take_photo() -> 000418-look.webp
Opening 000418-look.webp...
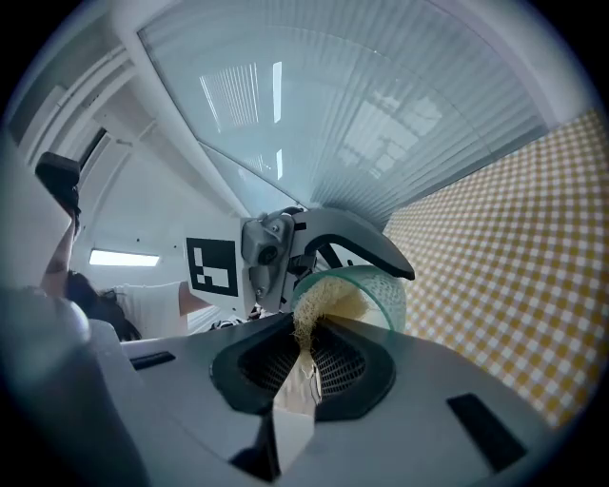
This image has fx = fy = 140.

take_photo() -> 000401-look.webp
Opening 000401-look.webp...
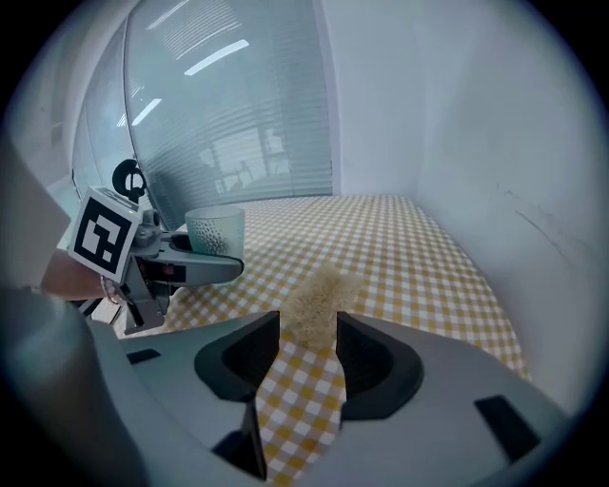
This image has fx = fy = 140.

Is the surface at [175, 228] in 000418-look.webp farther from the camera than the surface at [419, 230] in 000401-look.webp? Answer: yes
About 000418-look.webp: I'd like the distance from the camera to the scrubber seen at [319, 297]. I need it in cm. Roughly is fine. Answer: about 10 centimetres
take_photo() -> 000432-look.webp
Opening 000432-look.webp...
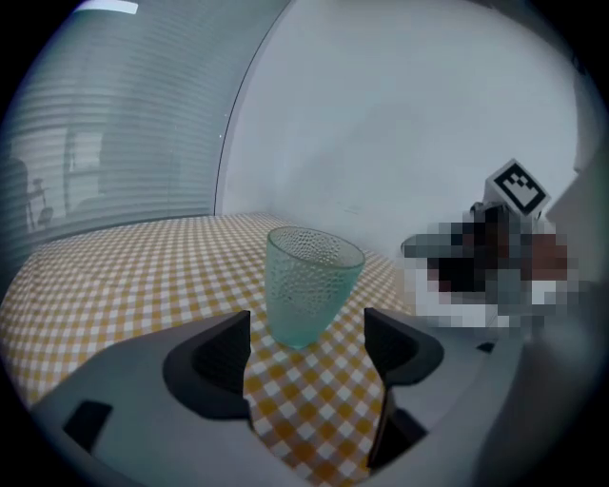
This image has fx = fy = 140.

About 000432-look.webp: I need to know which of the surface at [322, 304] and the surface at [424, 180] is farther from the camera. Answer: the surface at [424, 180]
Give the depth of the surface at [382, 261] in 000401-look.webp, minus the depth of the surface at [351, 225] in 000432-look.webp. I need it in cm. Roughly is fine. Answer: -34 centimetres
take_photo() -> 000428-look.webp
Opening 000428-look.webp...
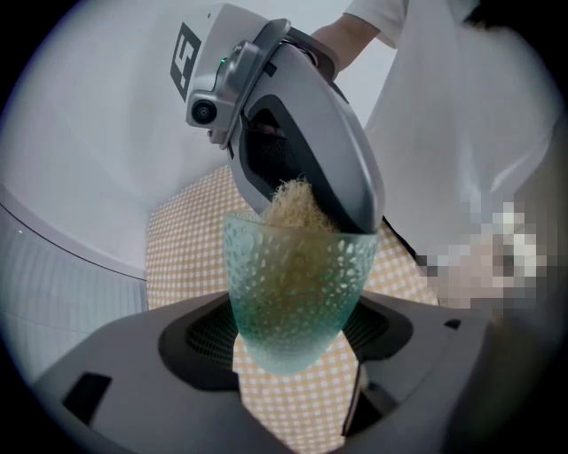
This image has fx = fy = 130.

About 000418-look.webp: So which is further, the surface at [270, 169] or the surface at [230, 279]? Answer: the surface at [270, 169]
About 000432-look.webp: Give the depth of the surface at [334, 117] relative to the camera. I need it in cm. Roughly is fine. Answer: about 47 centimetres
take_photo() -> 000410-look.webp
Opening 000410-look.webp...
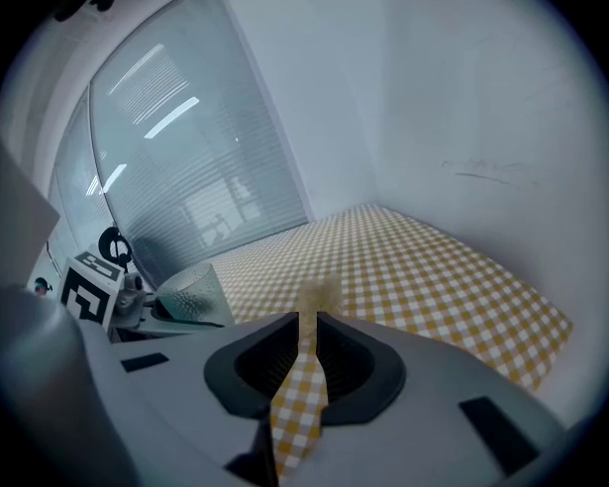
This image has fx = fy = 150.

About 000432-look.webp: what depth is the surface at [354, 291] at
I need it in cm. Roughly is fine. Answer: about 22 centimetres
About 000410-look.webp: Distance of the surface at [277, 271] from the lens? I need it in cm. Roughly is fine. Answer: about 32 centimetres
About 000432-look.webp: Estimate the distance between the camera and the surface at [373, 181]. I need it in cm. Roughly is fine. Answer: about 46 centimetres
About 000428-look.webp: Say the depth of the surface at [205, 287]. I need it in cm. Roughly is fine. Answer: about 24 centimetres
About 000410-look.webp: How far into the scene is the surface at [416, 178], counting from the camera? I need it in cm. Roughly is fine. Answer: about 31 centimetres
